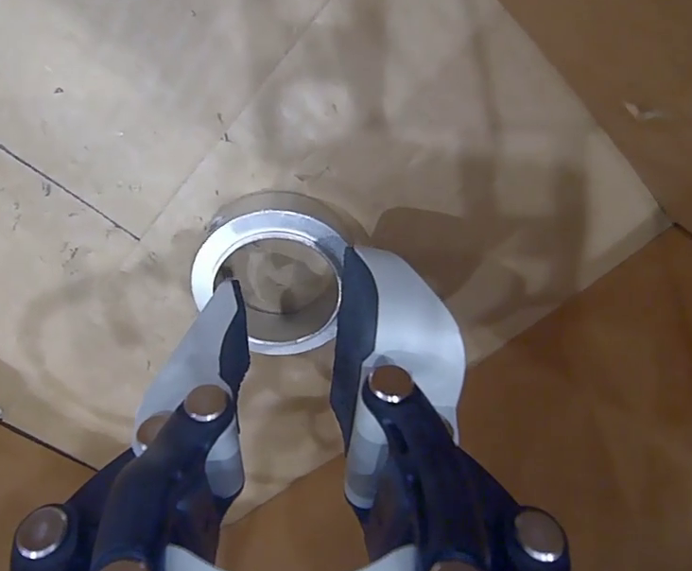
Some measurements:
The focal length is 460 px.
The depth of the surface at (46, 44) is 10.4 centimeters.
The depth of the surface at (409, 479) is 7.4 centimeters.
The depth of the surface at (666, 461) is 10.7 centimeters.
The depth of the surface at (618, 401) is 12.1 centimeters.
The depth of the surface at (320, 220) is 13.0 centimeters.
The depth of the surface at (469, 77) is 11.4 centimeters.
